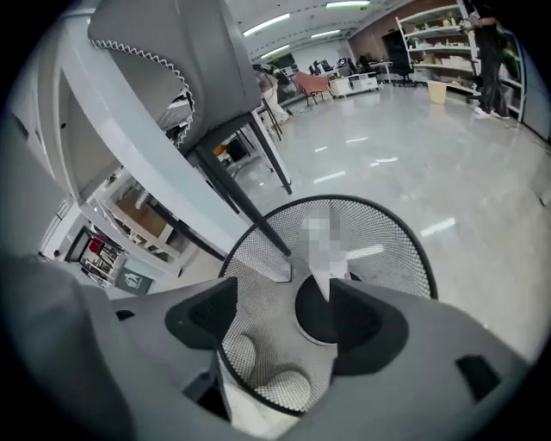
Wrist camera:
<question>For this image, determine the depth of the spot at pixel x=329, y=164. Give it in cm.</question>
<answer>Around 68.0 centimeters.</answer>
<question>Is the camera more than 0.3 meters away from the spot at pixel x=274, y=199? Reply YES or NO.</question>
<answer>YES.</answer>
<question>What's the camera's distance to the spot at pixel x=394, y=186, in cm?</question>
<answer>Around 41.4 centimeters.</answer>
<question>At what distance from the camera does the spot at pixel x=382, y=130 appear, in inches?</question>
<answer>Around 27.1 inches.</answer>
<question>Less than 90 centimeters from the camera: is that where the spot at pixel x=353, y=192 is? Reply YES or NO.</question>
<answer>YES.</answer>
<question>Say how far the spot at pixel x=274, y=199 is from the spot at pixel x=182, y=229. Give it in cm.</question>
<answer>Around 45.3 centimeters.</answer>
